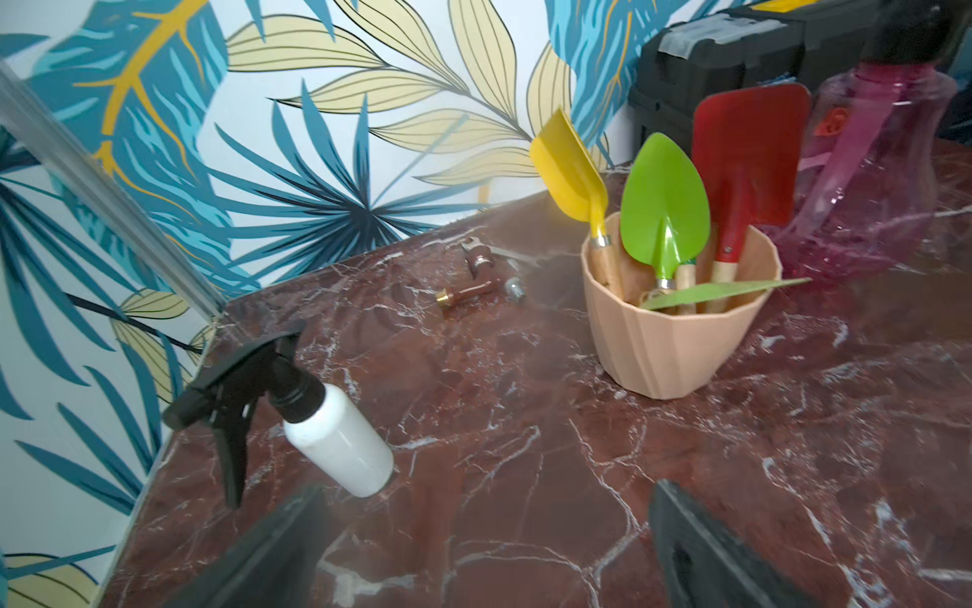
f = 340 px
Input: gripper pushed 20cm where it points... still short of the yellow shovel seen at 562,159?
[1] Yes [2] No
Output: 1
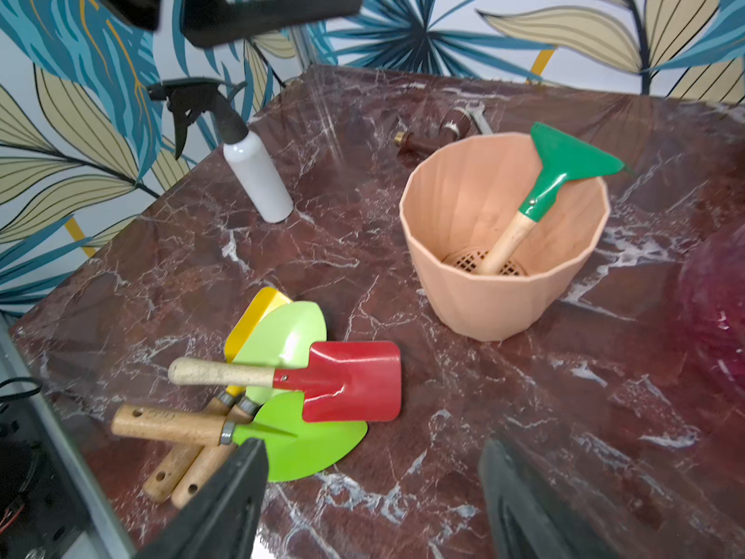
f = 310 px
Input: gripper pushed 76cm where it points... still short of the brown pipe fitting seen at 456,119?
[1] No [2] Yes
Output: 1
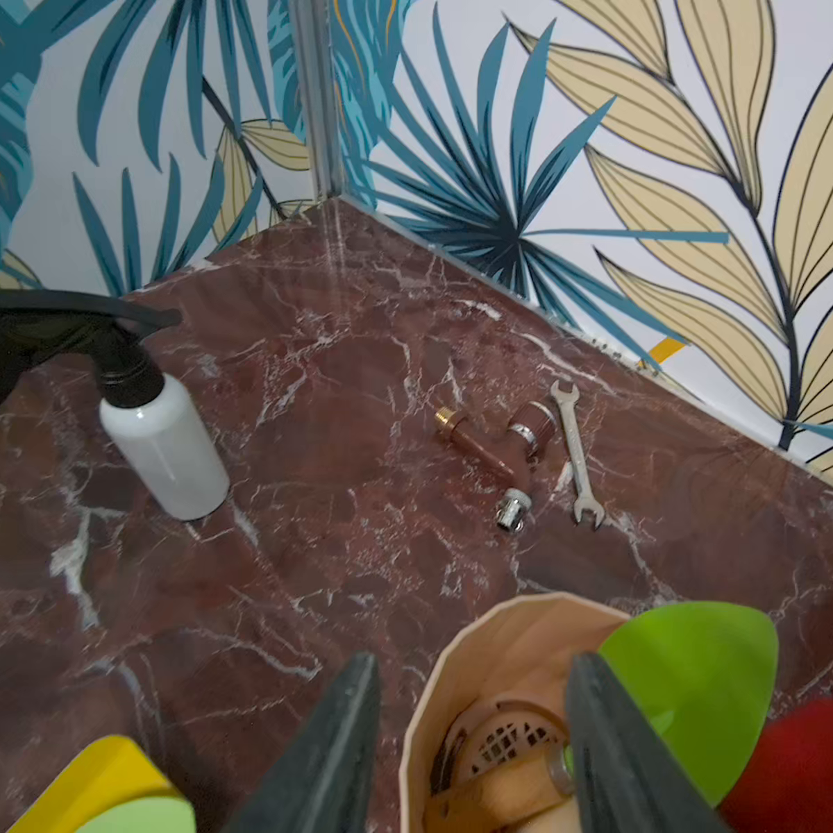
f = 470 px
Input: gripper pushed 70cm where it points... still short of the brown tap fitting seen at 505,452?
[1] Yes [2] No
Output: 2
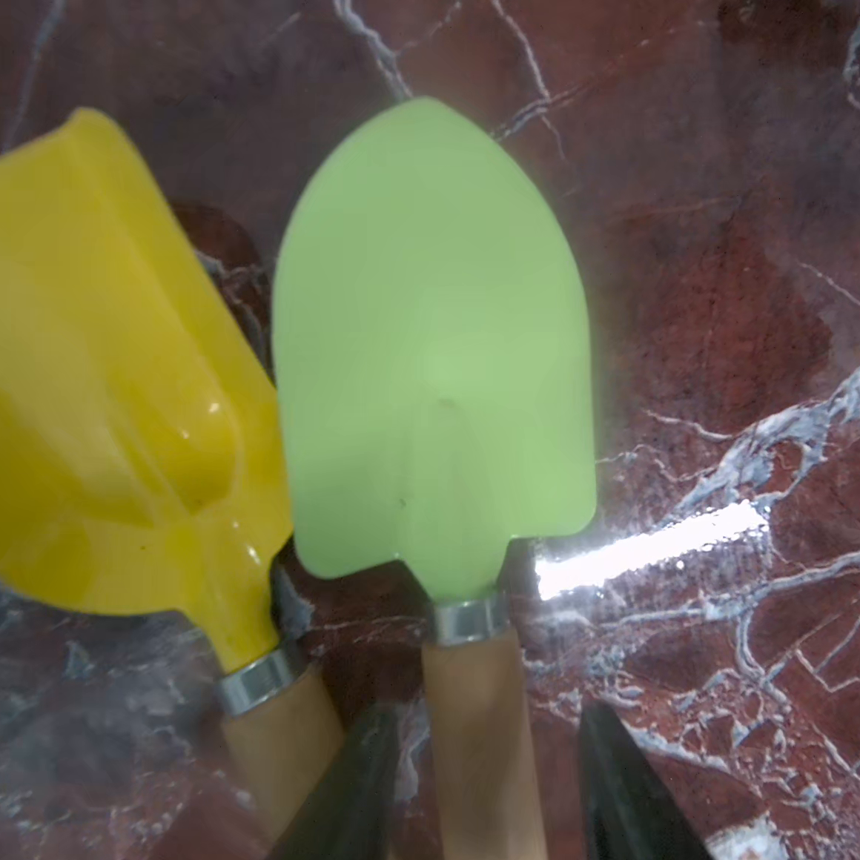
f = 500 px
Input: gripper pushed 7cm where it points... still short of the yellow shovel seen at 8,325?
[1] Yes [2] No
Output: 2
